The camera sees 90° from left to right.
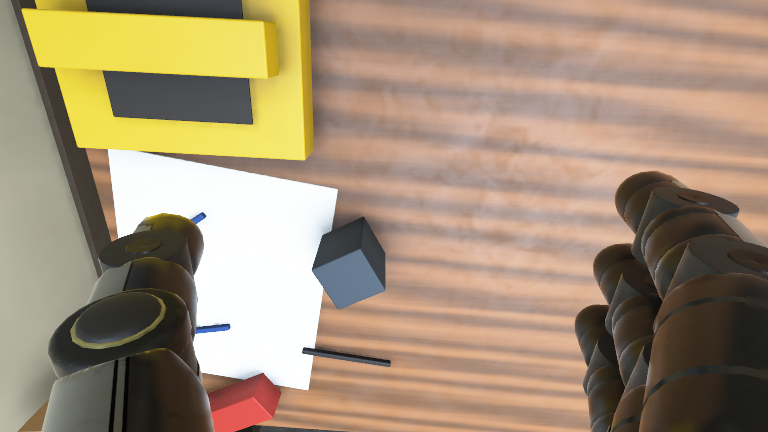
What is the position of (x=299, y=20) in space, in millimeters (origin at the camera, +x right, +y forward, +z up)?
(-76, 345, 175)

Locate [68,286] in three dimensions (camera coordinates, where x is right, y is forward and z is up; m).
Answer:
(-1.006, 1.229, -0.225)

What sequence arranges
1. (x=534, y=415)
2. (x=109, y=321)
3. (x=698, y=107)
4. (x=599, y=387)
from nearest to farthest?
(x=109, y=321)
(x=599, y=387)
(x=698, y=107)
(x=534, y=415)

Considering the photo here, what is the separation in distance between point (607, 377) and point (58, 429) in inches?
5.92

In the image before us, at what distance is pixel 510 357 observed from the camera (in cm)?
55.7

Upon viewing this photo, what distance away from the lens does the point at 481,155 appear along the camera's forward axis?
434mm

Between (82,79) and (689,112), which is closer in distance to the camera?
(82,79)

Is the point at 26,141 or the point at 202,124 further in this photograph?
the point at 26,141

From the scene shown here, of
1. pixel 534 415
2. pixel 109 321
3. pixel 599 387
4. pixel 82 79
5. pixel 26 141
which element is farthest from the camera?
pixel 26 141

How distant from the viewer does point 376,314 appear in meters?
0.534

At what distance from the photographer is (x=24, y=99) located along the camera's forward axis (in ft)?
3.437

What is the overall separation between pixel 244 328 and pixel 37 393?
3.541 ft

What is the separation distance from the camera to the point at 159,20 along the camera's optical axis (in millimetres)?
313

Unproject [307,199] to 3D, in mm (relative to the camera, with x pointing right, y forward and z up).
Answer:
(-92, 462, 20)

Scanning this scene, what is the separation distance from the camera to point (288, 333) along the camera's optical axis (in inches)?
21.69

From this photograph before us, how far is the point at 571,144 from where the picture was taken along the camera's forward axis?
0.425m

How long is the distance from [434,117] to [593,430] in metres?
0.345

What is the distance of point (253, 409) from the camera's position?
55.5 cm

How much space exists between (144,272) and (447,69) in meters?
0.357

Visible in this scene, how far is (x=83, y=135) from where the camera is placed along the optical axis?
39.7 centimetres

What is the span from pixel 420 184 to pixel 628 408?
0.373 meters

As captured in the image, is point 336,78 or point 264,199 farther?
point 264,199

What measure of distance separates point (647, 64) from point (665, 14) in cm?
4.5
